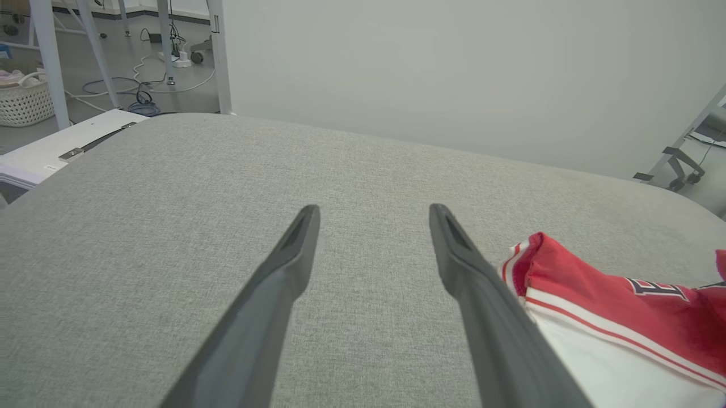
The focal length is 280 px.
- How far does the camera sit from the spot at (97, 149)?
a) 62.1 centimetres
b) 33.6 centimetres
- b)
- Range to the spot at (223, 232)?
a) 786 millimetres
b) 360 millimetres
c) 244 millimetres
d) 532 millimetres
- c)
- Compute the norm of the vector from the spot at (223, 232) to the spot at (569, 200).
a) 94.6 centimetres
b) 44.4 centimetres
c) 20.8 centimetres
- b)
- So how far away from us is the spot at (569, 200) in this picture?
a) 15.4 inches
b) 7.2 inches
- a)
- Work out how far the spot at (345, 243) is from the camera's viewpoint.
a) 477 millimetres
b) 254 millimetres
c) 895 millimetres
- b)
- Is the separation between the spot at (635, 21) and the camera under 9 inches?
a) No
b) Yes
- a)
